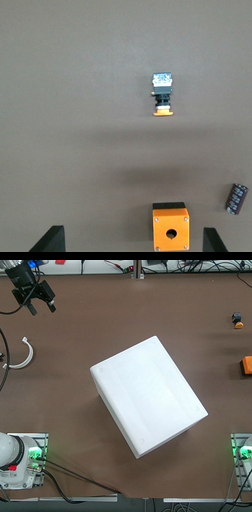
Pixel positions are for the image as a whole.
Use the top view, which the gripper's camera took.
After going 0.6 m forward, am I still short of the orange box at (170, 227)?
No
After going 0.7 m forward, am I still short of the small dark cylinder at (237, 198)?
No
How far left or right should I steer the arm to line up with the small dark cylinder at (237, 198) (meters)?
right: 0.20
I'm aiming for the orange box at (170, 227): left or right from here?
right
